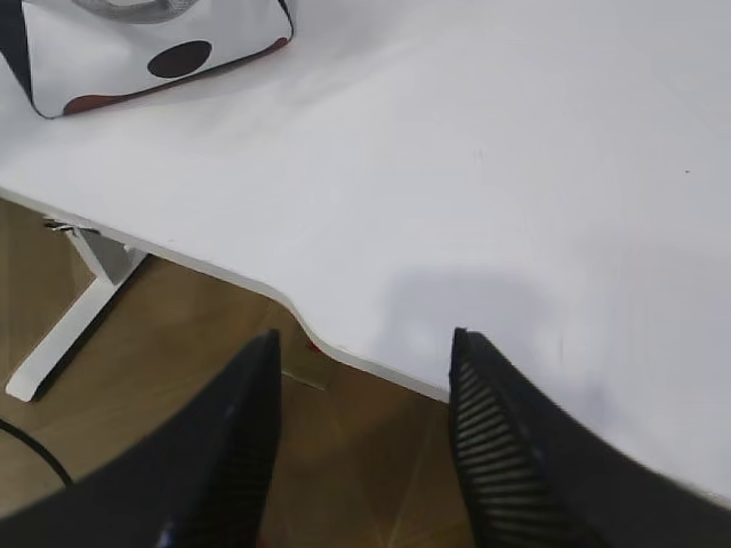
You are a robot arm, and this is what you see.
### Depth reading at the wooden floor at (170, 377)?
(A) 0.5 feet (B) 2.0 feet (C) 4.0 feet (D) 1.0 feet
C

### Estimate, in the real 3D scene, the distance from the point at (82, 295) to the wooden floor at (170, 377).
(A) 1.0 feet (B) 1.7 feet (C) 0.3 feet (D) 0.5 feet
A

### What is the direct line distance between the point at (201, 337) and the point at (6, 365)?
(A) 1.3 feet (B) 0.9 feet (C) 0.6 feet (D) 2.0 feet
A

